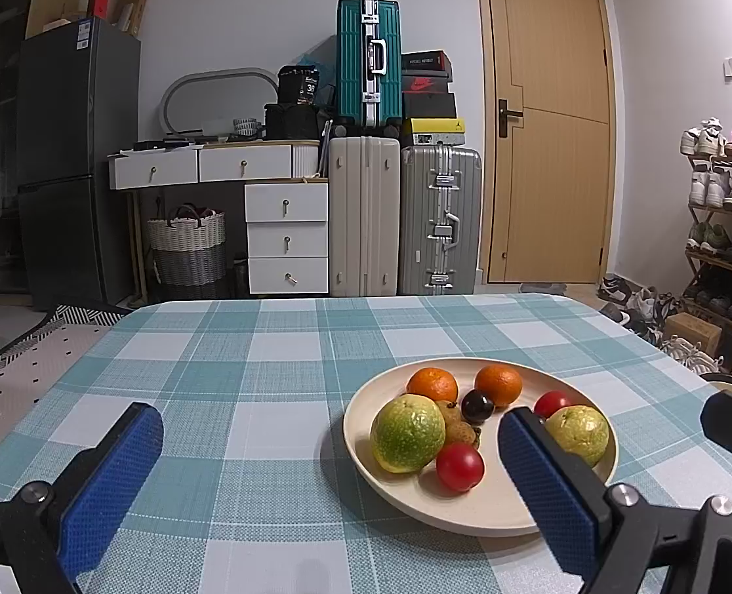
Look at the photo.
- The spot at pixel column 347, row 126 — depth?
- ~1865 mm
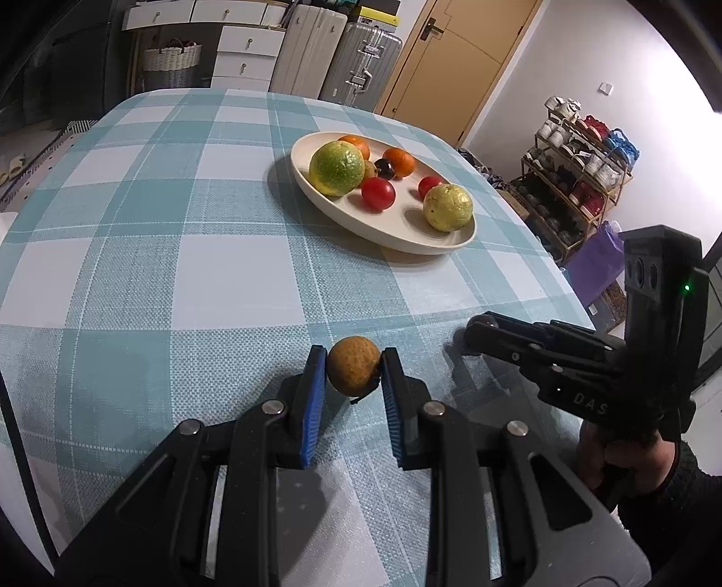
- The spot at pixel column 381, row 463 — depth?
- ~126 mm
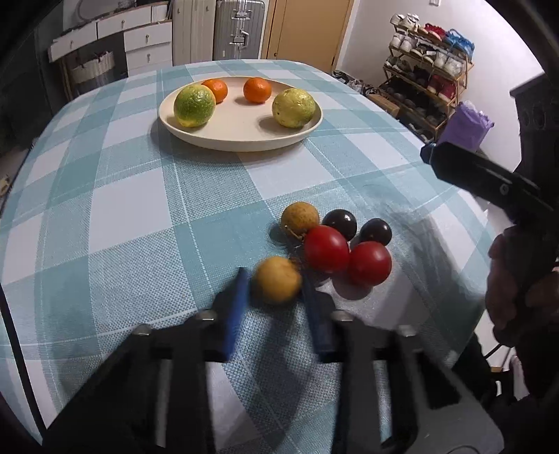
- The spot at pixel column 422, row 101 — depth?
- ~1270 mm
